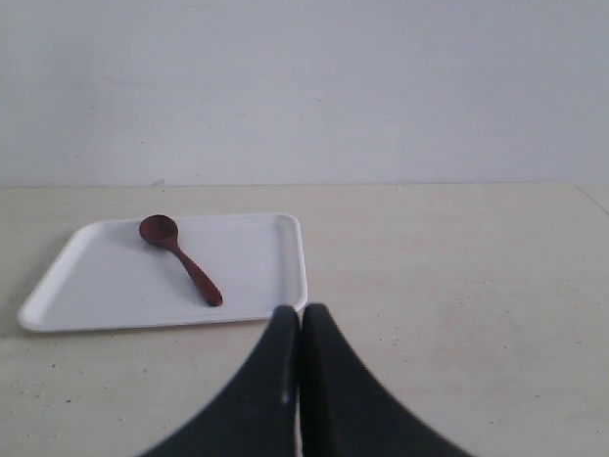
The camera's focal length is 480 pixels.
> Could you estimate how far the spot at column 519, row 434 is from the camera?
~337 mm
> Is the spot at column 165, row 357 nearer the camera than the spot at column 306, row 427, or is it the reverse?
the spot at column 306, row 427
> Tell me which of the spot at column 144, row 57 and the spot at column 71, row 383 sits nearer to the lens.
the spot at column 71, row 383
